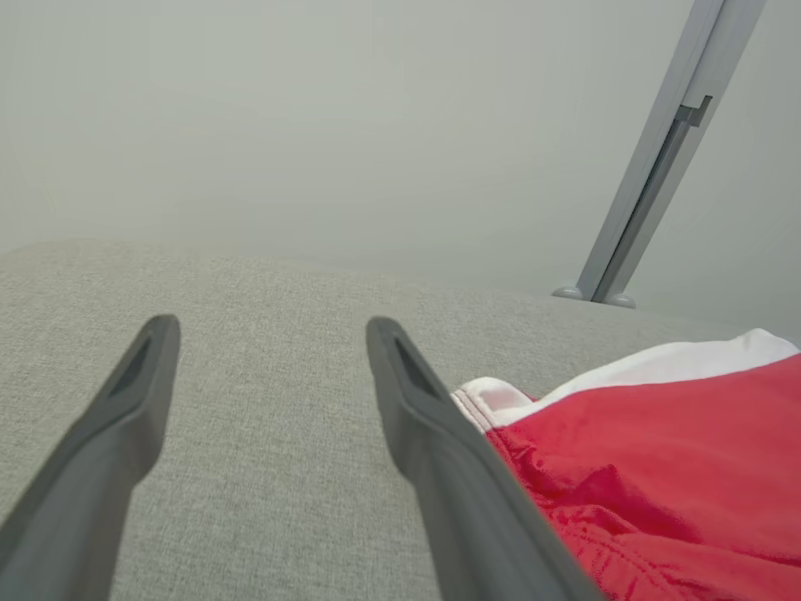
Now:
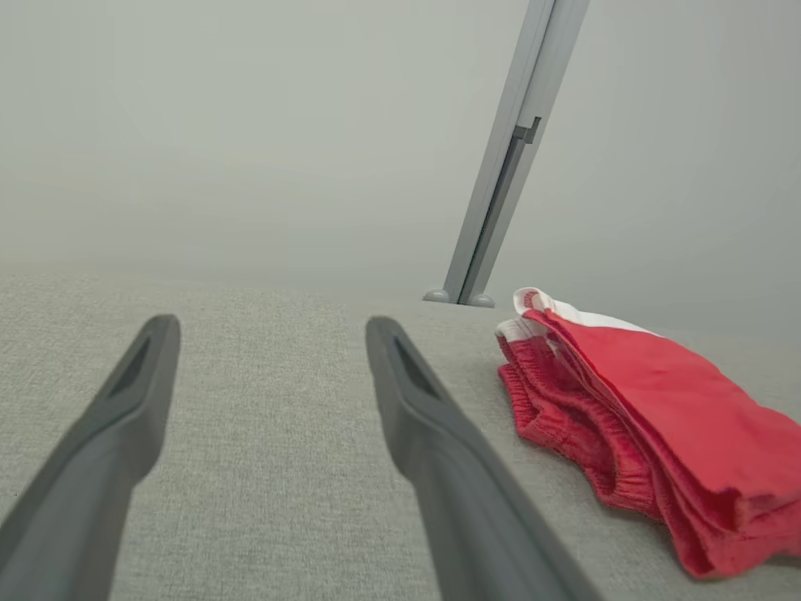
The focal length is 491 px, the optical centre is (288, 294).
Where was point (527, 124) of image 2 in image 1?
[694, 104]
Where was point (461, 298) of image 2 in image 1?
[596, 296]
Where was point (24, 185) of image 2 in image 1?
[144, 163]
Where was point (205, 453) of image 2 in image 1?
[371, 456]
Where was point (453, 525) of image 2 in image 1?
on the gripper
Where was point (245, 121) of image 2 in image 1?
[371, 98]
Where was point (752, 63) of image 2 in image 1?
out of view
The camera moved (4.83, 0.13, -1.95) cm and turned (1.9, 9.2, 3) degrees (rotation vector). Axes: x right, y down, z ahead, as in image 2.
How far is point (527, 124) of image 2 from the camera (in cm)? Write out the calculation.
Same point in image 1: (694, 104)
Lens distortion: too large to triangulate
Depth ≈ 64.3 cm
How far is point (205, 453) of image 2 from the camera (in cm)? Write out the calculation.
Same point in image 1: (371, 456)
Lens distortion: small
With the camera's turn undone = (371, 456) rotated by (-1.9, -9.2, -3) degrees = (301, 469)
Shift in x = 301 - 205 = 96 px
Pixels from centre = 301 - 288 = 13 px
Depth = (focal length * move right - pixels from centre * move ahead) / shift = (491 * 4.83 - 13 * (-1.95)) / 96 = (2371.53 - (-25.35)) / 96 = 2396.88 / 96 = 25.0 cm
